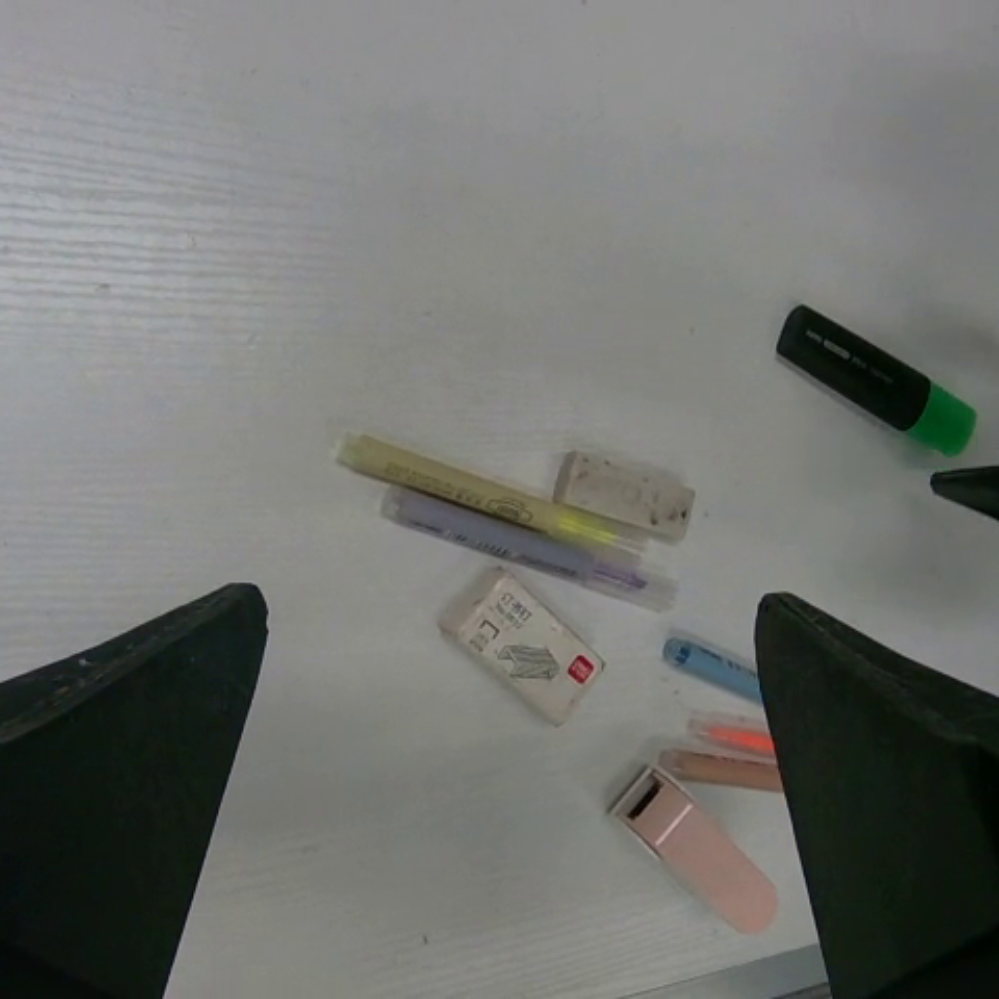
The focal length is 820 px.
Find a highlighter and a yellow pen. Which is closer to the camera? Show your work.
Highlighter: at (850, 365), depth ≈ 34.2 cm
Yellow pen: at (369, 456), depth ≈ 27.4 cm
Comparison: 27.4 < 34.2
Closer: yellow pen
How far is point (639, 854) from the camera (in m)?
0.323
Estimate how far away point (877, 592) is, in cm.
36.7
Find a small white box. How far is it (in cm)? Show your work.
Position in the image: (498, 623)
Edge pixels: (498, 673), (551, 614)
Size in the image = √((551 − 498)² + (673 − 614)²) = 79 px
True size ≈ 2.8 cm
Depth = focal length × true size / size in the image = 820 × 2.8 / 79 = 29.1 cm
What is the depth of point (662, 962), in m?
0.328
